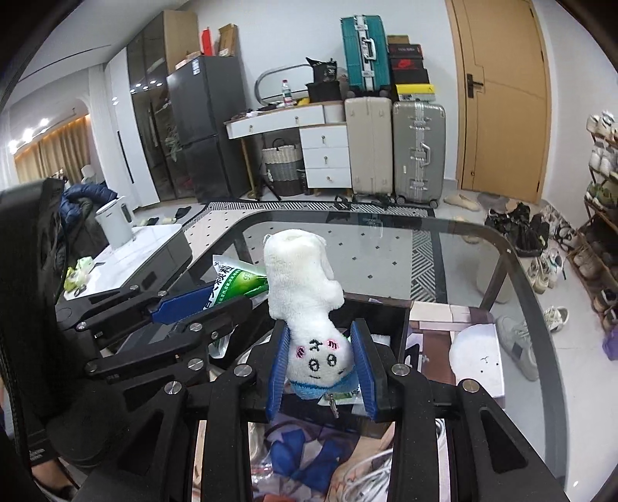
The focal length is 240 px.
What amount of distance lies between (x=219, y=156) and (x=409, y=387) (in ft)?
7.083

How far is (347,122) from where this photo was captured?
4.440ft

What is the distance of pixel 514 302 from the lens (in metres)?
0.291

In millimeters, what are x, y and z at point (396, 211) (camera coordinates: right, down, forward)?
(505, -374, 1502)

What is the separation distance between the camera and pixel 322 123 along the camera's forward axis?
1418mm

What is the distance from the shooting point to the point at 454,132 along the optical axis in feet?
4.899

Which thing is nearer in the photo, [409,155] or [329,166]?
[409,155]

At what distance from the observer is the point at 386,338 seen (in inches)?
9.41

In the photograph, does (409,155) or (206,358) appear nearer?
(206,358)

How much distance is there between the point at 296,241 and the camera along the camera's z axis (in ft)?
0.382

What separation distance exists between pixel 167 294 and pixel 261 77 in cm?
229.3

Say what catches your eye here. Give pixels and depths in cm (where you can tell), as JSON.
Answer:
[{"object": "glass table", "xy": [501, 270]}, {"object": "white plush toy", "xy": [305, 286], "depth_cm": 11.3}, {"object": "white cable", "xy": [370, 475]}, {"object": "pouch", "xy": [237, 284], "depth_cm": 15.6}, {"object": "black bin", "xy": [389, 313], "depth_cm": 23.3}]

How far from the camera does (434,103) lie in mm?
1159

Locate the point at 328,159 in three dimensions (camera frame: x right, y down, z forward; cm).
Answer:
(5.5, -77.6, 158.1)

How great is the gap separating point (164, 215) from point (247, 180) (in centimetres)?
108.8

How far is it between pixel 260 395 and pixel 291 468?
0.181 metres

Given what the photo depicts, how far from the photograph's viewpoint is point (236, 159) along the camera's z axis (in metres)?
1.876

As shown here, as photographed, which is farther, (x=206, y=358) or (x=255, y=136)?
(x=255, y=136)
